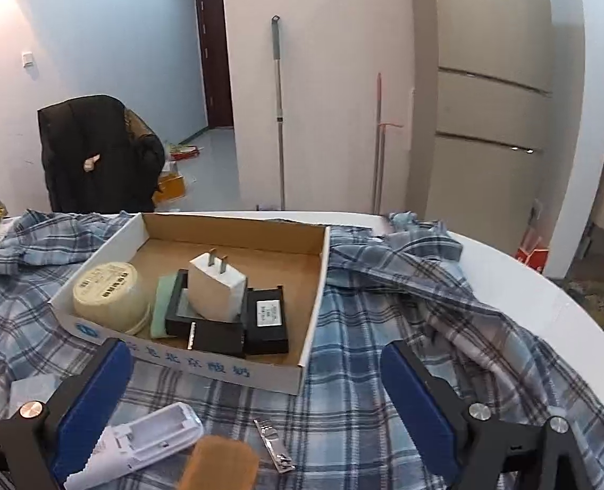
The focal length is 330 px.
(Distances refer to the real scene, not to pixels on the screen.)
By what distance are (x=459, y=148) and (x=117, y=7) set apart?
2.909 m

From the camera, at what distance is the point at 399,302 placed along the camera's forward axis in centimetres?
31.3

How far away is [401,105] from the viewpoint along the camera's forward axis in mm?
1512

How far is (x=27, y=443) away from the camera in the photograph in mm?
41

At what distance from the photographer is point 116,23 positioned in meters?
2.025

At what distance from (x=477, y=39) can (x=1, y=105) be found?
2360mm

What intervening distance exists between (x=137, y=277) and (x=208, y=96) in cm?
450.4

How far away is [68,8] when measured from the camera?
1.431 meters

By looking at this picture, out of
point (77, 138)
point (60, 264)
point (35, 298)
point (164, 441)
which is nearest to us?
point (164, 441)

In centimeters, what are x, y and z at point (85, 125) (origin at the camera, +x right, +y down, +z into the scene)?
(-99.8, -58.1, 121.9)

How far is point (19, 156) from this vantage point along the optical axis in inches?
53.95

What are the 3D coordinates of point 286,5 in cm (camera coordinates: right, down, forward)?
(-2.6, -119.4, 131.2)

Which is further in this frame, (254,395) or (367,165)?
(367,165)

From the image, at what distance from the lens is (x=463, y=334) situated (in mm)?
244

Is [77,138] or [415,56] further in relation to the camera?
[415,56]

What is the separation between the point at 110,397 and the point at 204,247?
317mm

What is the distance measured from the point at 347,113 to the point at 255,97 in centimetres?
48.5

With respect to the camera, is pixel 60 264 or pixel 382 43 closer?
pixel 60 264

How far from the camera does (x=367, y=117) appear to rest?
61.78 inches

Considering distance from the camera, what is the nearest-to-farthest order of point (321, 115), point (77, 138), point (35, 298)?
point (35, 298), point (77, 138), point (321, 115)

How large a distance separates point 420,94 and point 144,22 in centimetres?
281.7

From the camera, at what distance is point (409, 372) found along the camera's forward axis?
8.9 centimetres

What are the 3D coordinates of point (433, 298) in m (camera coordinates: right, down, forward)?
(0.114, 0.044, 0.263)
